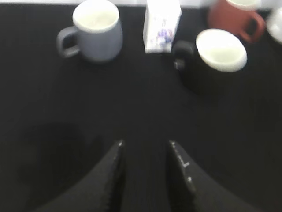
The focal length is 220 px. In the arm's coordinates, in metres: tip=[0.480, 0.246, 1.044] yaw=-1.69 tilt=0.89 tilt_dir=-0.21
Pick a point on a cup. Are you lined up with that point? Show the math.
Cup: pixel (215, 58)
Going straight down, the gripper lands at: (125, 198)
Offset right in the image ≈ 0.138 m
Offset up in the image ≈ 0.209 m
Image right, in the arm's axes = (cos(yaw), sin(yaw)) = (cos(-1.69), sin(-1.69)) = (-0.119, -0.993)
Image up, in the arm's axes = (-sin(yaw), cos(yaw)) = (0.993, -0.119)
Move = offset right × image right + offset up × image up = 0.138 × (-0.119, -0.993) + 0.209 × (0.993, -0.119) = (0.191, -0.162) m
Goal = tip + move = (0.480, 0.246) + (0.191, -0.162) = (0.671, 0.084) m
Length of the move = √(0.191² + (-0.162)²) = 0.250 m
Lined up (within 0.02 m)? 0.250 ≥ 0.02, so no
